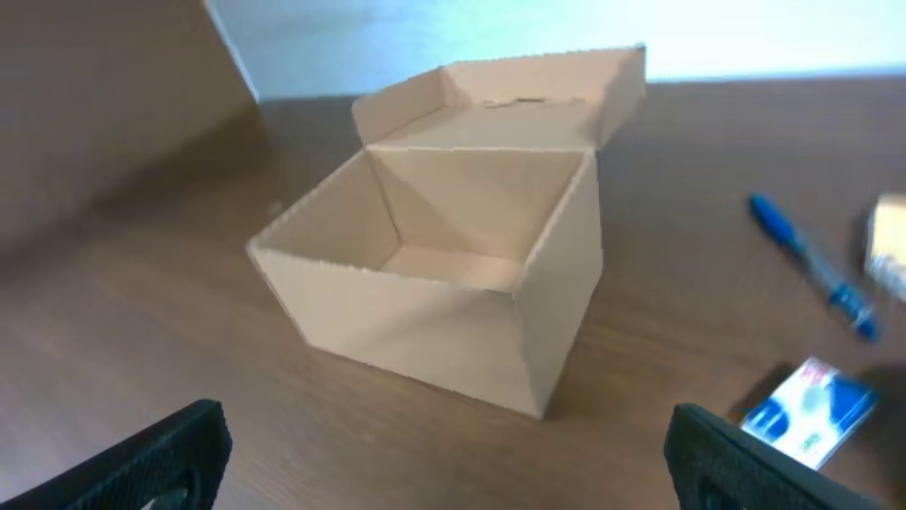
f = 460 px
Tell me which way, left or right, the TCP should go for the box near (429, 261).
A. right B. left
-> B.
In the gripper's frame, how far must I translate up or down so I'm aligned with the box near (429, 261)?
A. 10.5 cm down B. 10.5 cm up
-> A.
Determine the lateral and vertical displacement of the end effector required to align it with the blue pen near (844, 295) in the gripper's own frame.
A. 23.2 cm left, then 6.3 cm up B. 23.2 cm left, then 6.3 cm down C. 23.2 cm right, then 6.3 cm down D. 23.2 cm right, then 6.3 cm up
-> C.
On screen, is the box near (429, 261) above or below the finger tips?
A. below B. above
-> B.
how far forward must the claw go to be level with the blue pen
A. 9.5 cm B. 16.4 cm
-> B.
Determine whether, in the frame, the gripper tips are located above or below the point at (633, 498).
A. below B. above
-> B.
